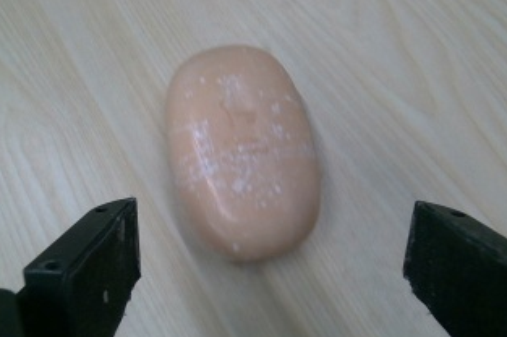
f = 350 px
Looking at the picture, what's the actual width of the soap, in centimetres? No need to be exact. Leave out the unit.
=> 6
The soap: how long, in centimetres? No need to be exact. Leave out the unit.
=> 9
Find the depth of the soap. Report lengths in centimetres. No need to be exact. Leave out the unit.
=> 13
